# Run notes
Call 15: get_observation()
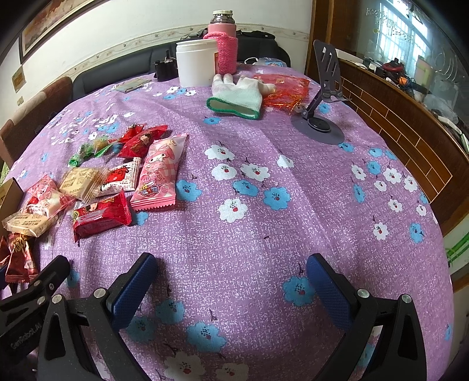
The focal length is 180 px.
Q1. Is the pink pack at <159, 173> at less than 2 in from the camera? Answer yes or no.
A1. No

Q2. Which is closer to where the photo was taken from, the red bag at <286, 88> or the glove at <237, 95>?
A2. The glove is closer.

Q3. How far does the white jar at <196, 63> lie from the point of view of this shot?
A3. Somewhere near 10.2 in.

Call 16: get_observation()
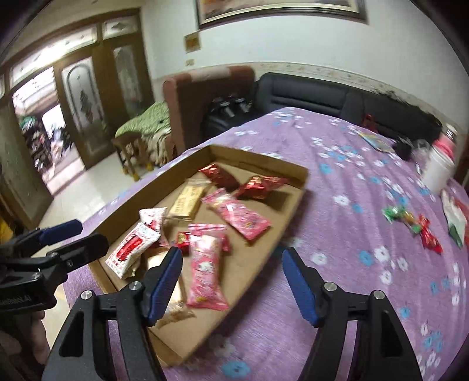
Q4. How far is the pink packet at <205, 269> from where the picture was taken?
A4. The depth is 6.6 in.

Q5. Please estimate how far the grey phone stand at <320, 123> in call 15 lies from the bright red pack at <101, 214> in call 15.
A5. Straight line: 11.0 in.

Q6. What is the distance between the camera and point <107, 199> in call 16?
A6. Around 63.3 in.

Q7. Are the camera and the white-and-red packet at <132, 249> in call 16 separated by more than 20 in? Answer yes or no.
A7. No

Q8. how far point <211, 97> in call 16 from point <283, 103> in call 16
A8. Estimated: 24.1 in.

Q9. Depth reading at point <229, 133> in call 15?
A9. Around 7.8 in.

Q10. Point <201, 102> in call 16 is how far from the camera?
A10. The camera is 48.5 in from point <201, 102> in call 16.

